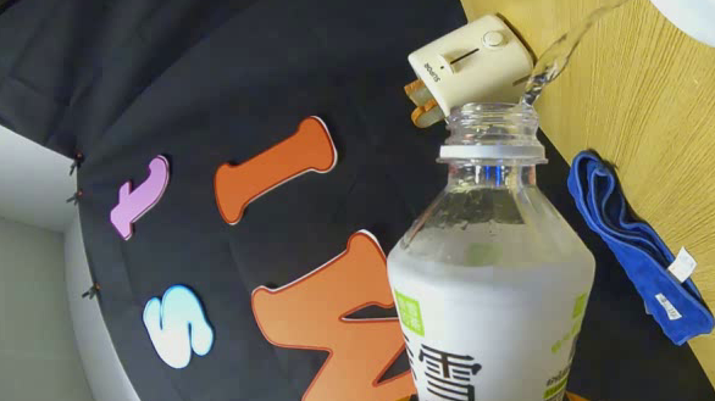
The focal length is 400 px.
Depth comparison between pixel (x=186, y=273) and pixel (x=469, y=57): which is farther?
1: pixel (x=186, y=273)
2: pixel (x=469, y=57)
1
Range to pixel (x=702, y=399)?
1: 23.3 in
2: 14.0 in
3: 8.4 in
2
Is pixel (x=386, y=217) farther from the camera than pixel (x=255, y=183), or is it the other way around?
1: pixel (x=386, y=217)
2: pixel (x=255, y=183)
2
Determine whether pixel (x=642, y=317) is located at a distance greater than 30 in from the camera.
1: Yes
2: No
2
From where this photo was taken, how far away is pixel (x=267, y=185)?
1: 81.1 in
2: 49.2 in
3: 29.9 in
3
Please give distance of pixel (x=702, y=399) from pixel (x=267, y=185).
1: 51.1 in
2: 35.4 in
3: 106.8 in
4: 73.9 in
2
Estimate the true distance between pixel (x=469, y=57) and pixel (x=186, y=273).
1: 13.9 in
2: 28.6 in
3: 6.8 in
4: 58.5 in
2
